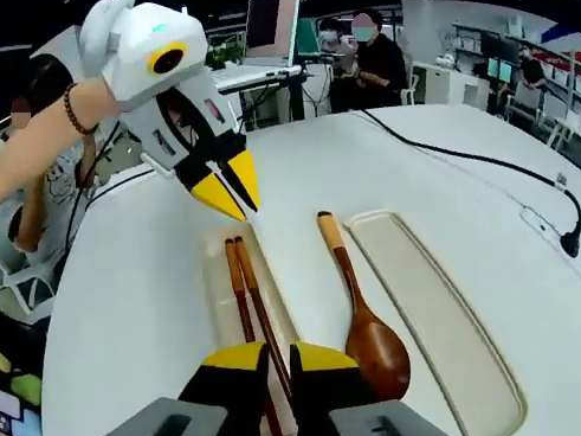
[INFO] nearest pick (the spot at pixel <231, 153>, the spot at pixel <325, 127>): The spot at pixel <231, 153>.
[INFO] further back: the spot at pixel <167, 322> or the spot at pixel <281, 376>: The spot at pixel <167, 322>.
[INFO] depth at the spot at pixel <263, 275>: 0.203 meters.
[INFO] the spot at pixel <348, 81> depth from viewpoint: 1.728 meters.
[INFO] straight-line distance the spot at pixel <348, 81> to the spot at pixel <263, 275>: 1.960 meters.
